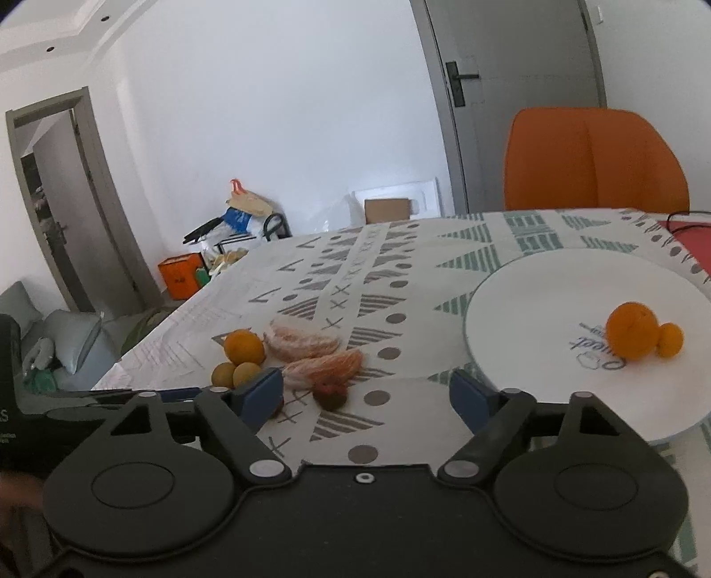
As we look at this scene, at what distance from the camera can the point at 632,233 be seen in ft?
1.04

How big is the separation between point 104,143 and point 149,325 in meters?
1.48

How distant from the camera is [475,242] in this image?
390 mm

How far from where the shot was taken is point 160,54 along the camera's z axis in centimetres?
148.4

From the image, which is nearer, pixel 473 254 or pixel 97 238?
pixel 473 254

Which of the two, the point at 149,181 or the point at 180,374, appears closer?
the point at 180,374

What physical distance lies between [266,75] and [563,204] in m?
1.66

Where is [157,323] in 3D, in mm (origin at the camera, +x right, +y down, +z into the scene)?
(-1550, 215, 2116)

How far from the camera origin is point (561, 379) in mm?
185

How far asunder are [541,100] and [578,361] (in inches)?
61.29

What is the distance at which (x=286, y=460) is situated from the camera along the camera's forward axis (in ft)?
0.63

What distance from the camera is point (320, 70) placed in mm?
1422

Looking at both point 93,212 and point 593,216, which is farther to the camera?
point 93,212

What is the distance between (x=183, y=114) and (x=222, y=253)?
1.01m

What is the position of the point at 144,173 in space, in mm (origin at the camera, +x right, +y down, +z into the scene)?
(-1726, -945, 2037)

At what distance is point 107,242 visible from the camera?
2.12 metres

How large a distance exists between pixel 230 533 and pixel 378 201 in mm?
1740

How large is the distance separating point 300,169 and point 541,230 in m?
1.62

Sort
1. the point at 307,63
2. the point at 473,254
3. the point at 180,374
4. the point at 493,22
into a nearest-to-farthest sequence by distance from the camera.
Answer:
1. the point at 180,374
2. the point at 473,254
3. the point at 493,22
4. the point at 307,63

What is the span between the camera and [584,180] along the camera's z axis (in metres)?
0.59

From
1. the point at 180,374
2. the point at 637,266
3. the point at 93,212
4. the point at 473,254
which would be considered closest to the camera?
the point at 637,266

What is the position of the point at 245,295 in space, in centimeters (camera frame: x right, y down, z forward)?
(-16.0, 0.2, 42.0)

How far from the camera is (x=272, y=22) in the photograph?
51.17 inches
